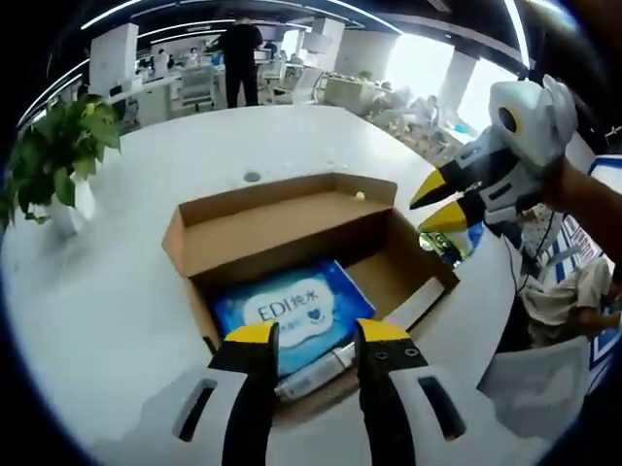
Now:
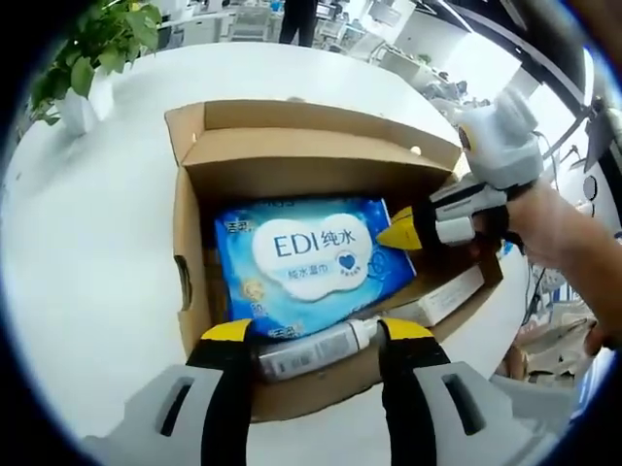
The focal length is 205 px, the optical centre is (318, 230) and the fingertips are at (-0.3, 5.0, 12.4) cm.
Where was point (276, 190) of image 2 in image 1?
[253, 274]
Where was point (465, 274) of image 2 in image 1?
[421, 289]
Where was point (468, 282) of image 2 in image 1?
[427, 295]
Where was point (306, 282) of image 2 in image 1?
[287, 334]
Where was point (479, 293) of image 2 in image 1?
[439, 301]
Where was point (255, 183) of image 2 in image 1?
[237, 272]
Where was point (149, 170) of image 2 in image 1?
[148, 267]
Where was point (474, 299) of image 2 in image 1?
[435, 307]
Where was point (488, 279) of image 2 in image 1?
[447, 285]
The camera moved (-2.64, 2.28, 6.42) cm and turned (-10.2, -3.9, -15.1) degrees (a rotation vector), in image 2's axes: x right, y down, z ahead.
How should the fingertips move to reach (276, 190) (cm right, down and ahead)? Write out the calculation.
Match in image 1: (253, 274)
Lens distortion: too large to triangulate
Estimated depth ≈ 16.3 cm
Right of the camera ≈ -3.5 cm
Down from the camera ≈ -3.3 cm
Offset = (right, down, depth) − fingertips = (-3.5, -3.3, 16.3) − (-0.3, 5.0, 12.4) = (-3.2, -8.3, 3.9) cm
Is that point where the fingertips would close? no
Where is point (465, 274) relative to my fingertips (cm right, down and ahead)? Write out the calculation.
Match in image 1: (421, 289)
Lens distortion: too large to triangulate
Estimated depth ≈ 17.6 cm
Right of the camera ≈ 15.7 cm
Down from the camera ≈ 4.7 cm
Offset = (right, down, depth) − fingertips = (15.7, 4.7, 17.6) − (-0.3, 5.0, 12.4) = (16.0, -0.3, 5.2) cm
Is that point where the fingertips would close? no
